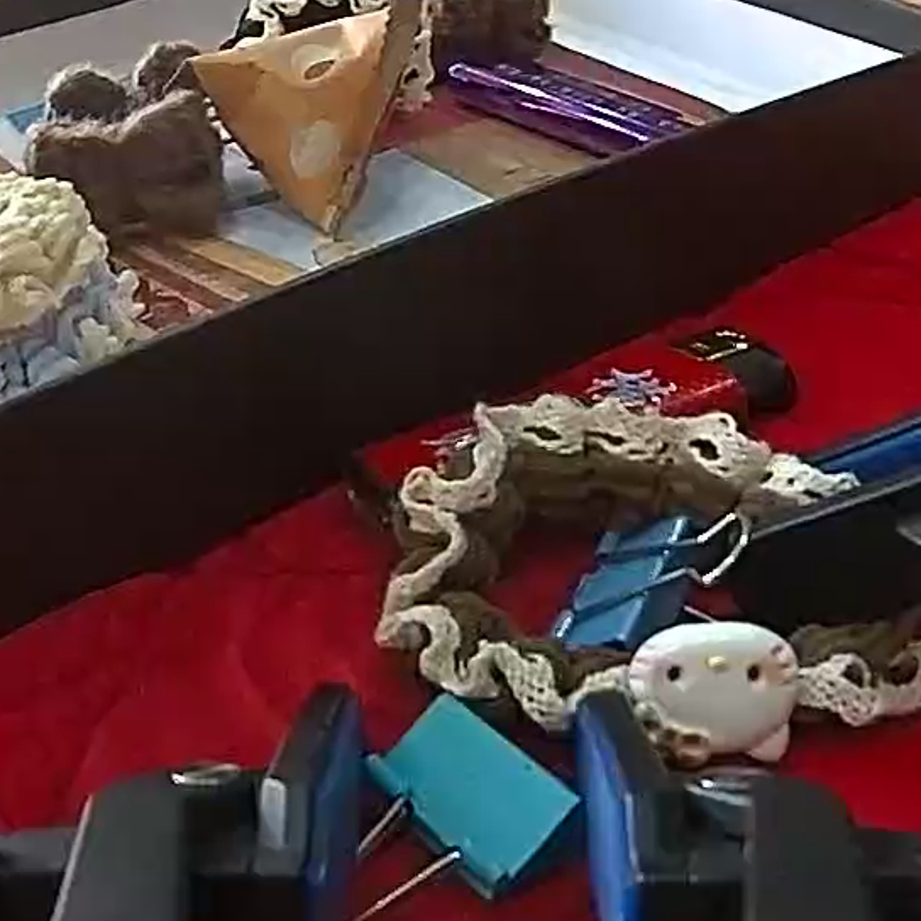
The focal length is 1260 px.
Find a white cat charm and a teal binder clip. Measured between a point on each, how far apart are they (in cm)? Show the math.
White cat charm: pixel (711, 689), depth ≈ 15.3 cm
Teal binder clip: pixel (478, 811), depth ≈ 15.0 cm
Gap across the image ≈ 3.3 cm
Depth gap = 15.3 - 15.0 = 0.3 cm
Straight-line distance = √(gap across the image² + depth gap²) = √(3.3² + 0.3²) = 3.3 cm
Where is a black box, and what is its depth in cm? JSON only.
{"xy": [297, 425], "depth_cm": 20.4}
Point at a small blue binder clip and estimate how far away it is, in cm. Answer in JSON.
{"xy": [644, 579], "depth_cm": 17.7}
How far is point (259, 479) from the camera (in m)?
0.20
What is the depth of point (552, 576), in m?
0.19
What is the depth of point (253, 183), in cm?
30.3
